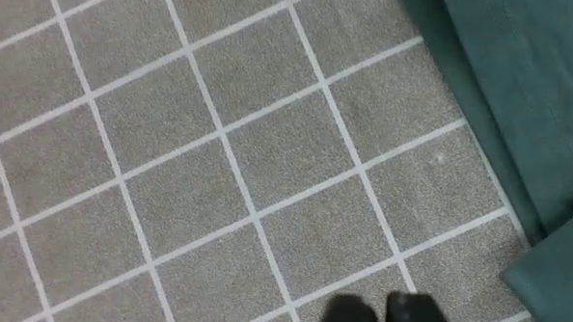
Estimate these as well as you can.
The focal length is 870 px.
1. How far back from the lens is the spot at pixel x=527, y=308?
Somewhere near 323 mm.
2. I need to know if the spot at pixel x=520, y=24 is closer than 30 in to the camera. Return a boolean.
true
